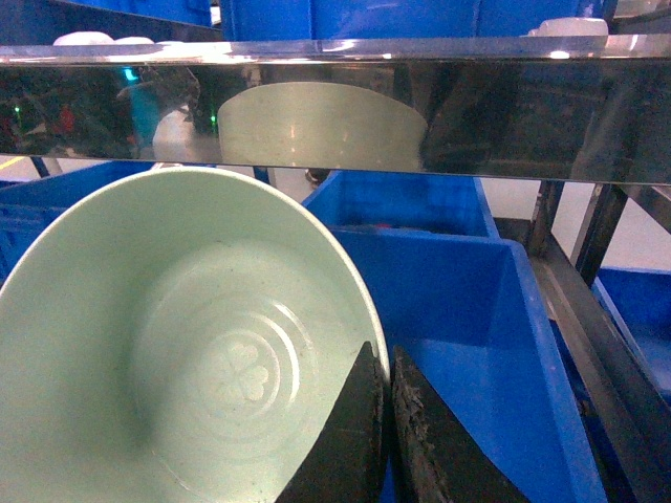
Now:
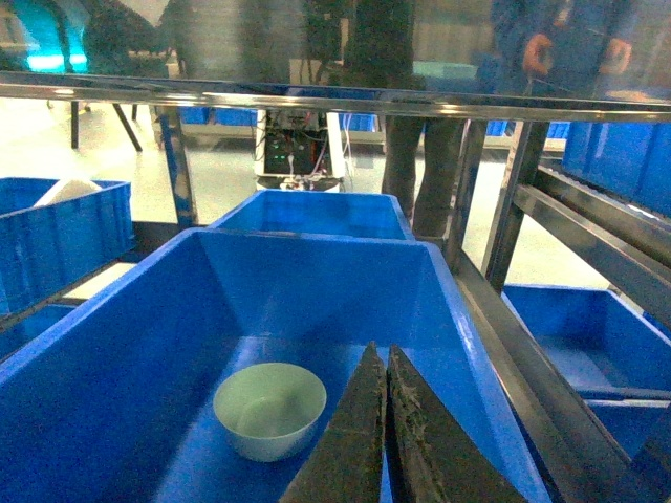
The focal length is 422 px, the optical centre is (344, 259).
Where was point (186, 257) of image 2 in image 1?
hidden
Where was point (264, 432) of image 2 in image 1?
hidden
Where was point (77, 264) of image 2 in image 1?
hidden
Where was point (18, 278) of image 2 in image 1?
hidden
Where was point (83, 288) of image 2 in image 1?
hidden
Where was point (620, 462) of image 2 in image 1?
out of view
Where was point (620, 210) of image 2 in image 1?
out of view
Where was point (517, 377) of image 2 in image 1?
[606, 387]
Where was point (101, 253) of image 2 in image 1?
hidden
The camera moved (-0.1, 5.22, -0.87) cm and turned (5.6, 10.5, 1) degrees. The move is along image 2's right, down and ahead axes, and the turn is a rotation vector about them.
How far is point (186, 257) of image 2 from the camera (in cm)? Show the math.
In image 1: hidden, so can't triangulate
Depth by eye ≈ 55.2 cm
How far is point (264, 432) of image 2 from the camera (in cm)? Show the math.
In image 1: hidden, so can't triangulate
Depth by eye ≈ 46.2 cm
